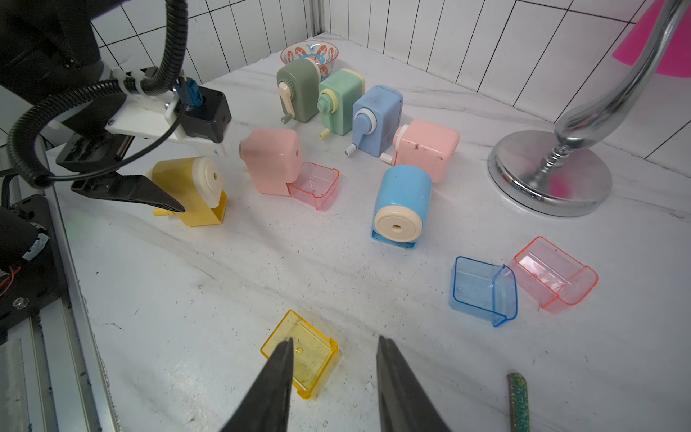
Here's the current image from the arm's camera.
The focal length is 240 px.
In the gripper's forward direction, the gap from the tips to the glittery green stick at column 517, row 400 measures 62 millimeters.
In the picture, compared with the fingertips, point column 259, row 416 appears lower.
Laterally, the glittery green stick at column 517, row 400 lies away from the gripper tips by 160 millimeters to the right.
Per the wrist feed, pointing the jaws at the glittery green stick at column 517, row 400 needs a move down.
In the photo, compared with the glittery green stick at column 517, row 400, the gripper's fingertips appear higher.
